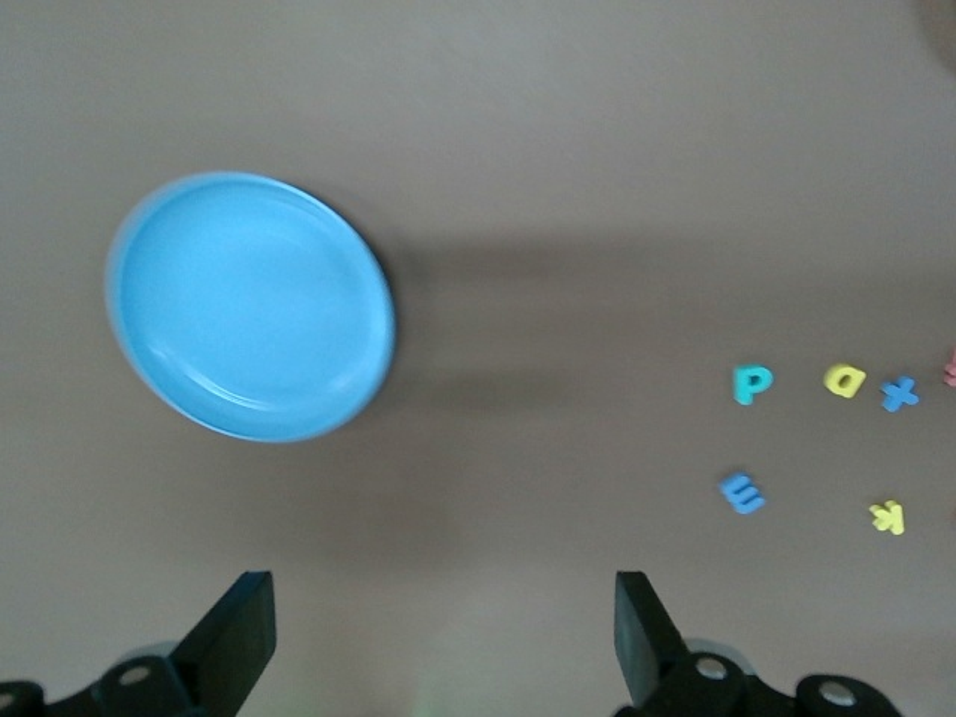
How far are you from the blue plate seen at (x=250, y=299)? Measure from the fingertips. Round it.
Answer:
The fingertips are 33 centimetres from the blue plate seen at (x=250, y=299).
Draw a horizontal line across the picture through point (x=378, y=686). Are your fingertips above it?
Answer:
Yes.
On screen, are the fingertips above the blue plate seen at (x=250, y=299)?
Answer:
No.
